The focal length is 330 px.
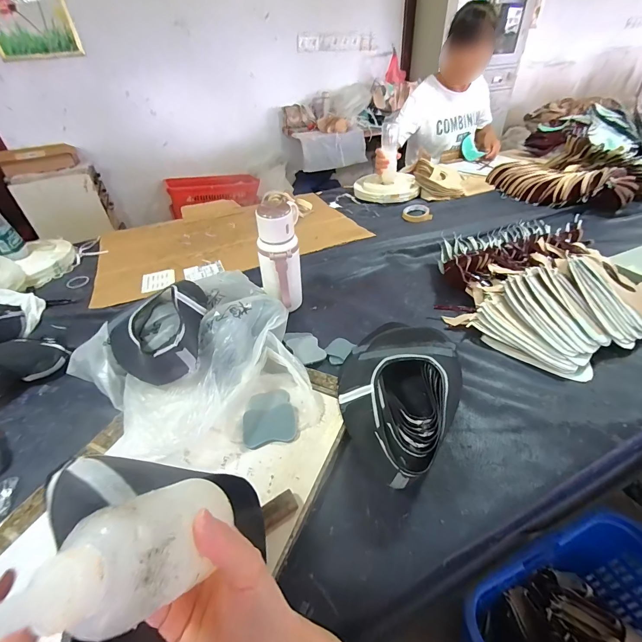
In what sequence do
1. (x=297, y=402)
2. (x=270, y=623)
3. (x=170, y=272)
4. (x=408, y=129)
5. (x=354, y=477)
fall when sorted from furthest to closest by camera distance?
(x=408, y=129)
(x=170, y=272)
(x=297, y=402)
(x=354, y=477)
(x=270, y=623)

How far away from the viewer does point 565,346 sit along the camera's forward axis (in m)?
0.54

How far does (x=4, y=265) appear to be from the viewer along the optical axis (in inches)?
32.97

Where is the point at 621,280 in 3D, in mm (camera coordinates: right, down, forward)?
(581, -77, 634)

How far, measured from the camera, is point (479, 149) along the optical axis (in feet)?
4.79

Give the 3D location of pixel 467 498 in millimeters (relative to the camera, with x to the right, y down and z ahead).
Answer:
(181, 220, 407)

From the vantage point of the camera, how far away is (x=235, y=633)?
0.21 meters

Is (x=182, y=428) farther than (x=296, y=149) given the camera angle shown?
No

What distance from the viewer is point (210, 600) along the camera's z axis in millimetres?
233

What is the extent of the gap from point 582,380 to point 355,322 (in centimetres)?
38.9

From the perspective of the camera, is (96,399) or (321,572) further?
(96,399)

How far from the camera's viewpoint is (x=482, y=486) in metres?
0.42

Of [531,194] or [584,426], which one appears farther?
[531,194]

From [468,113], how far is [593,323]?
3.996 feet

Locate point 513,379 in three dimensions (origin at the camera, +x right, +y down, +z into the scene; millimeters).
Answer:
(312, 94, 533)

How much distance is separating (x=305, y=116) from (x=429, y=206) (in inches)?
64.49

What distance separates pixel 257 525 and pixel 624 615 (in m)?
0.96

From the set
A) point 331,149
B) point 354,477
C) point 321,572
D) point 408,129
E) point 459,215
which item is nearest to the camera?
point 321,572

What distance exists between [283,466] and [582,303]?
580 mm

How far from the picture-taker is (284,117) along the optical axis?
229.9 centimetres

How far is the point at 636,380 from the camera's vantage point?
52.3 centimetres

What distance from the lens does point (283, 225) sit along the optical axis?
0.59m

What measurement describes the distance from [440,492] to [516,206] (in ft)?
3.24
